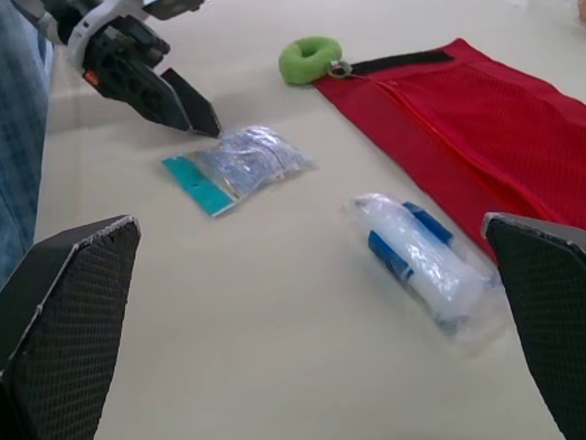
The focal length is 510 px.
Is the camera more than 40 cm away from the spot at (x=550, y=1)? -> yep
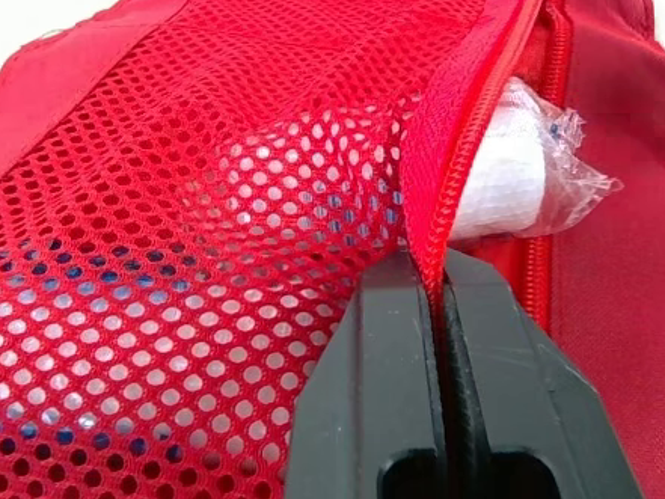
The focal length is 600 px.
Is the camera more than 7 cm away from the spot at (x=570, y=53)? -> yep
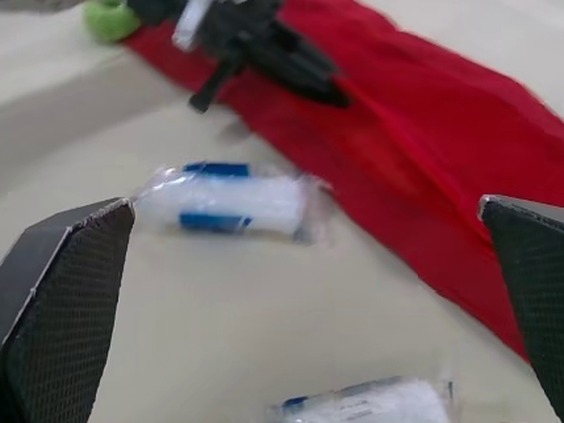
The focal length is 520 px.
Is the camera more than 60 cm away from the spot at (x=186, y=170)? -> nope
